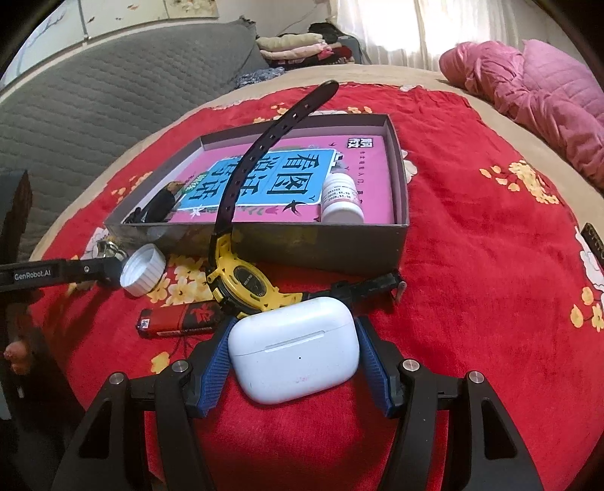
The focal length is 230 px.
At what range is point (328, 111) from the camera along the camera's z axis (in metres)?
0.328

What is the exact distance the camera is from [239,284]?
0.118m

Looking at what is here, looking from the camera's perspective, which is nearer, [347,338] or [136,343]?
[347,338]

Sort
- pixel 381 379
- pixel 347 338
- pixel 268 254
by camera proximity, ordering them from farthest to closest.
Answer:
pixel 268 254 → pixel 347 338 → pixel 381 379

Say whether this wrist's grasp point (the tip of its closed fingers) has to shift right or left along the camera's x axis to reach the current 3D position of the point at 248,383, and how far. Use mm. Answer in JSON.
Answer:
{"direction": "left", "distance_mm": 23}

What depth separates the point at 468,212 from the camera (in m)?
0.155

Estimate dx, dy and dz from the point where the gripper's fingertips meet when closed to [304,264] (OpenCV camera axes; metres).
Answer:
(0.003, -0.033, 0.018)

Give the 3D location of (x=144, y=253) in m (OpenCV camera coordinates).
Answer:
(-0.147, -0.005, 0.188)

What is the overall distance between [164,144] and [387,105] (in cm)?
52.8

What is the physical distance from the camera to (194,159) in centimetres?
32.7

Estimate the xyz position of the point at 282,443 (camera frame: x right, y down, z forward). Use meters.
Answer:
(-0.007, 0.084, 0.082)

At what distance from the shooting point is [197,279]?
0.542ft

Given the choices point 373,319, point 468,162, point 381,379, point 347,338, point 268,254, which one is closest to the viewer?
point 381,379

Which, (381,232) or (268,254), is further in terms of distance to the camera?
(268,254)

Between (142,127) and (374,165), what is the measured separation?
3.038ft

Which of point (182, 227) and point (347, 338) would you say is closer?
point (347, 338)

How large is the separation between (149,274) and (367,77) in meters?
0.984

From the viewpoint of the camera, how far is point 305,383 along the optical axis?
0.093m

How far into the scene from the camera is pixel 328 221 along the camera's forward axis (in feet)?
0.445

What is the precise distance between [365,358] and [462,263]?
3.56 inches

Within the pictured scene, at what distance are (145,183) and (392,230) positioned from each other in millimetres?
305

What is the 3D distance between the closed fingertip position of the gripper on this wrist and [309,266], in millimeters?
37

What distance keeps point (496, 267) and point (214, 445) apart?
19.7cm

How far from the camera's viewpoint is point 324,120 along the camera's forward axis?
27.1 cm

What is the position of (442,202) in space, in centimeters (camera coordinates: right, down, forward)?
(12.4, -4.9, 16.8)

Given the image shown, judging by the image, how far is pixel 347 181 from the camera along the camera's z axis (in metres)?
0.152

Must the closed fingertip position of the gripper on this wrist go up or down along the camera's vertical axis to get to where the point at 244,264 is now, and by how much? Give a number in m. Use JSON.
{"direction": "up", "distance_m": 0.033}
